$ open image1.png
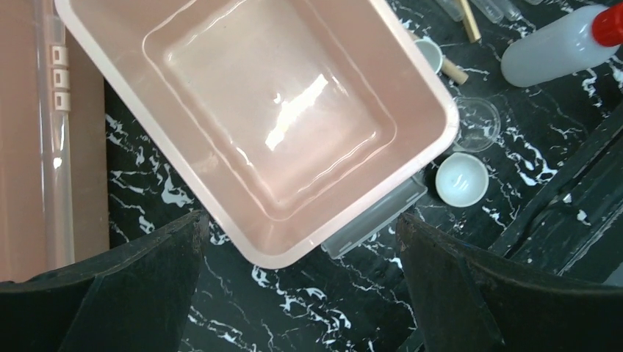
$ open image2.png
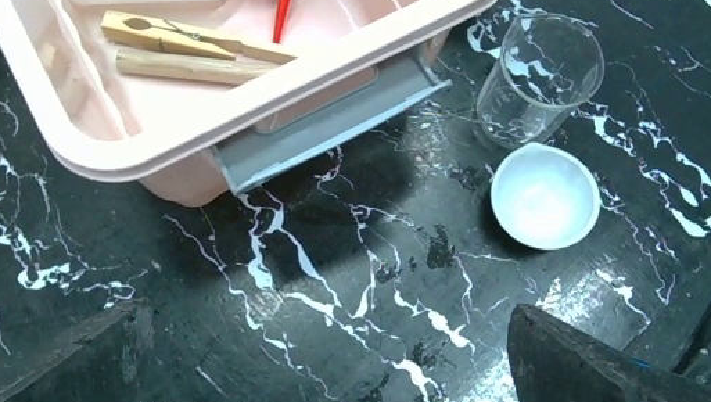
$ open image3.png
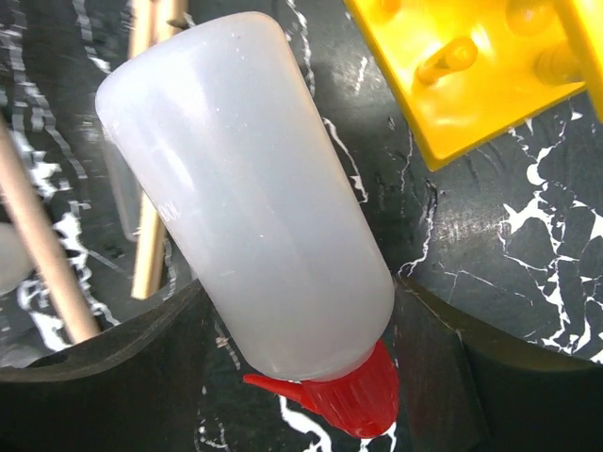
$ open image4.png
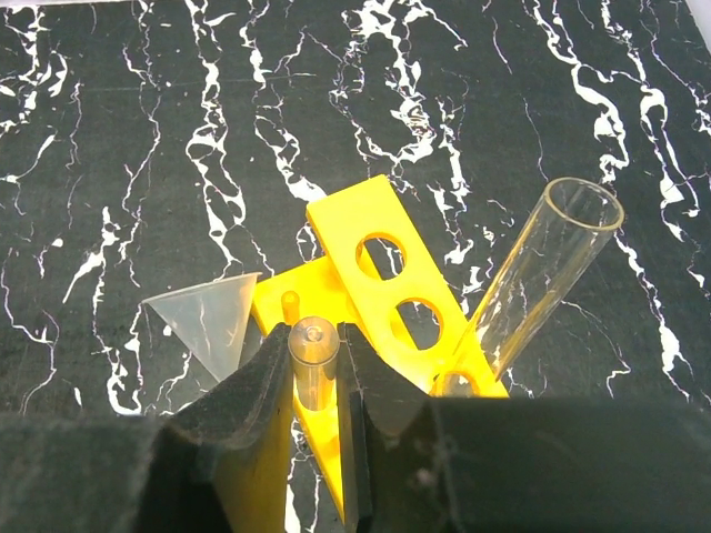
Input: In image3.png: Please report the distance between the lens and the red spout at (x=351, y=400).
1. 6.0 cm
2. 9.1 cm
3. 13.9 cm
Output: 3
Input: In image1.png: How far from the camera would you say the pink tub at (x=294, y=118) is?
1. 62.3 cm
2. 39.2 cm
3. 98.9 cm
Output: 2
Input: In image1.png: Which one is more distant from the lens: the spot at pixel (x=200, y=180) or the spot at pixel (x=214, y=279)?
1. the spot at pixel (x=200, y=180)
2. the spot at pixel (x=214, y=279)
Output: 2
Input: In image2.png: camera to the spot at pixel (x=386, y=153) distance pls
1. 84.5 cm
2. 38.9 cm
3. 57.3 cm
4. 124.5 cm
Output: 2
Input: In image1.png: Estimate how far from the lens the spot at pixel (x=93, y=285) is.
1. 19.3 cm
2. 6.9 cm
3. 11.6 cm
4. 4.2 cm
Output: 2
